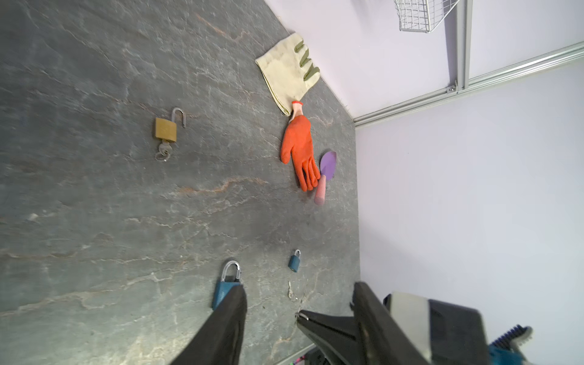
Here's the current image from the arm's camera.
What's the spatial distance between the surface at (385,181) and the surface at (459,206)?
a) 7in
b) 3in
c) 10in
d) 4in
c
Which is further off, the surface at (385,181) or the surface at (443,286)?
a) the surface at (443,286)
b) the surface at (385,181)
b
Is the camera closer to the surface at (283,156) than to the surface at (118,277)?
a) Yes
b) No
b
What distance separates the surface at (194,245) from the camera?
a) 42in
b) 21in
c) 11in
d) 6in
c
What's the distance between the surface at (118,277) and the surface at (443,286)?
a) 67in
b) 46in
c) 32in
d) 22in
c
